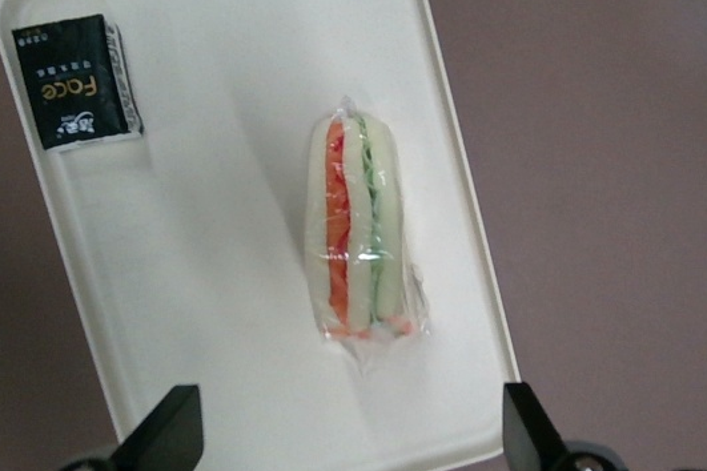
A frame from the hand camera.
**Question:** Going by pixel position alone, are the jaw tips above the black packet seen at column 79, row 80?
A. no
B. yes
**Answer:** A

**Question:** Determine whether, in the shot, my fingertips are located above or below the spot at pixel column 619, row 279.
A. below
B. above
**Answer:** A

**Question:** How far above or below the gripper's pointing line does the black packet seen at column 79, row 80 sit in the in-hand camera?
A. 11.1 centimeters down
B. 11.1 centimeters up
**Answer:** B

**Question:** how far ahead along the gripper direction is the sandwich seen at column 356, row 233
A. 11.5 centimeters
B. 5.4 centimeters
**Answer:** A

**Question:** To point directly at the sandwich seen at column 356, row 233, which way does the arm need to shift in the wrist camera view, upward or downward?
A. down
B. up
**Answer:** B

